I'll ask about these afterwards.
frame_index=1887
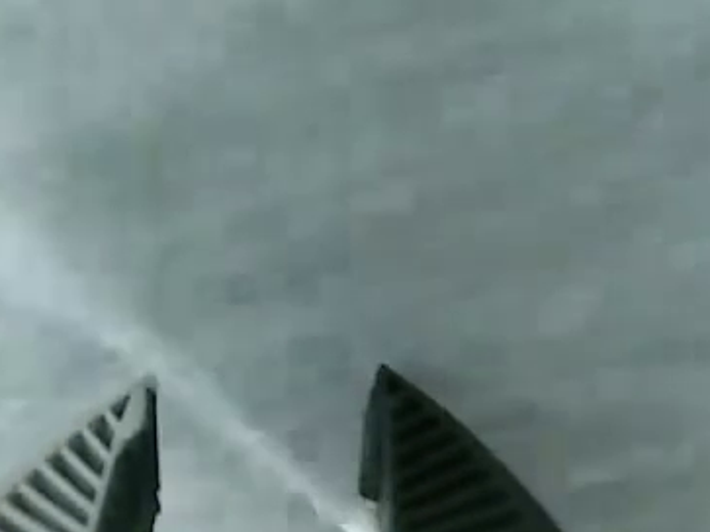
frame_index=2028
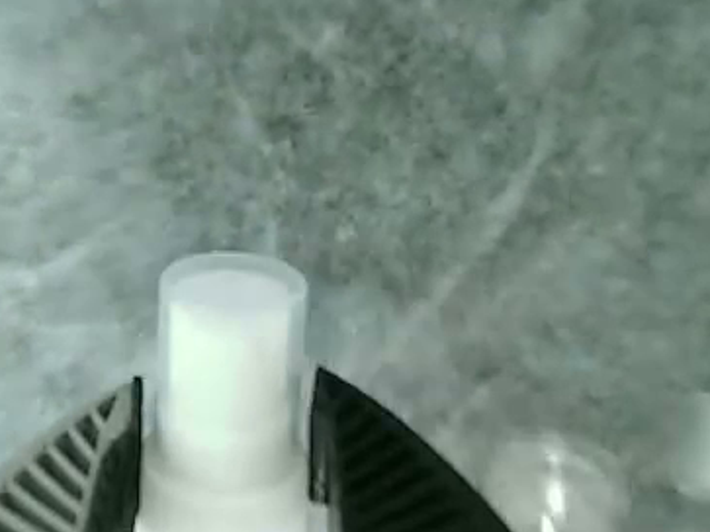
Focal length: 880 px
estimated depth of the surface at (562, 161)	13.2 cm
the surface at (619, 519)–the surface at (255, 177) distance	8.3 cm
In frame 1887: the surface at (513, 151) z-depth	14.4 cm
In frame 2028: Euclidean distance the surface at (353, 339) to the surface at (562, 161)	4.0 cm
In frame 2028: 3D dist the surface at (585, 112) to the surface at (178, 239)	6.1 cm
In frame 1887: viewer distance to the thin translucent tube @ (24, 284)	15.1 cm
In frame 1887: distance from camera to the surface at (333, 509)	14.8 cm
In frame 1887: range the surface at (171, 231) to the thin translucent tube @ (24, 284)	2.8 cm
